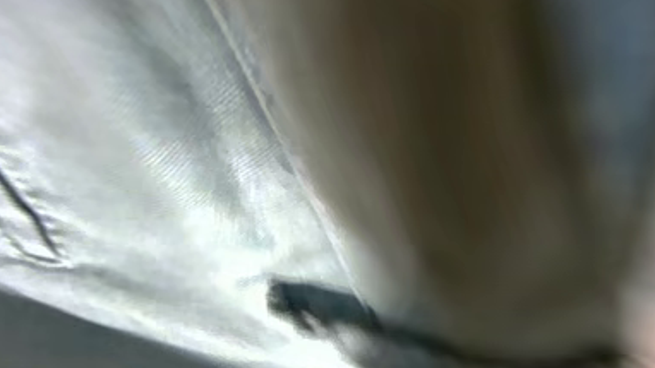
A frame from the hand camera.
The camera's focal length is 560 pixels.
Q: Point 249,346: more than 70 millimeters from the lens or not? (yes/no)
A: yes
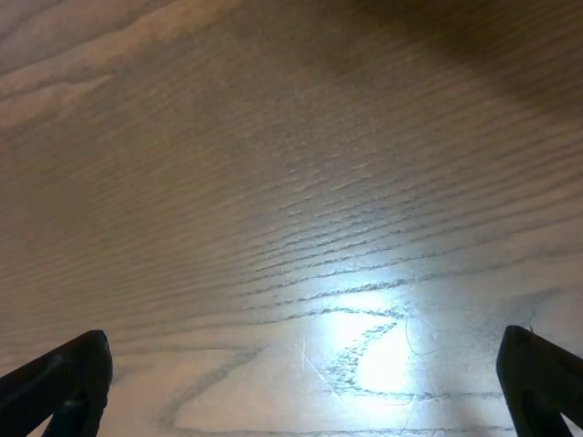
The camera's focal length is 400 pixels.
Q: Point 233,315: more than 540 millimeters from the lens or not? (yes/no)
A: no
